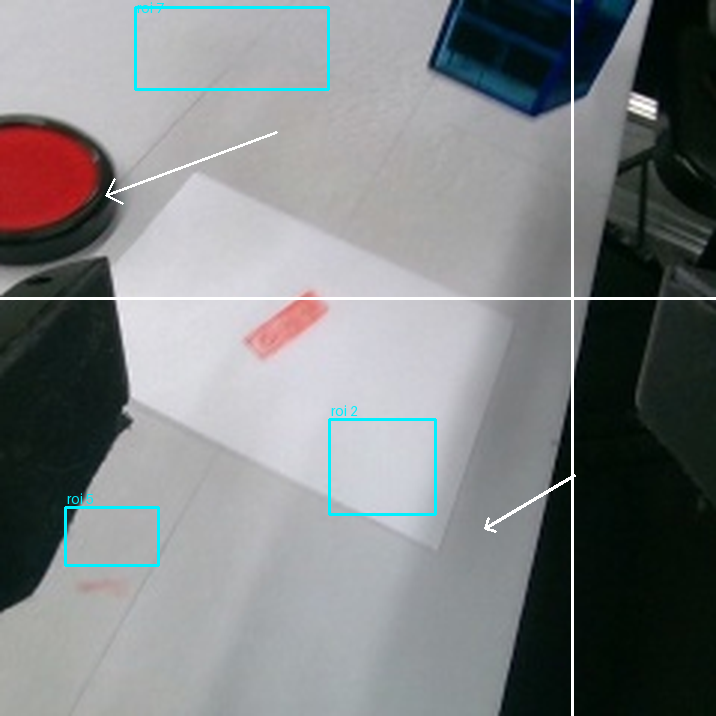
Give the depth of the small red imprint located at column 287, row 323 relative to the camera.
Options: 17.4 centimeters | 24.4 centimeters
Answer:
24.4 centimeters
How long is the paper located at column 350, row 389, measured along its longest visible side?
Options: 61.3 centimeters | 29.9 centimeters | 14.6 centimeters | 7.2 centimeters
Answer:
14.6 centimeters
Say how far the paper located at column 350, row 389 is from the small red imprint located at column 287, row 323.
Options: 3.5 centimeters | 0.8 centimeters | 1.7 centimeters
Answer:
3.5 centimeters
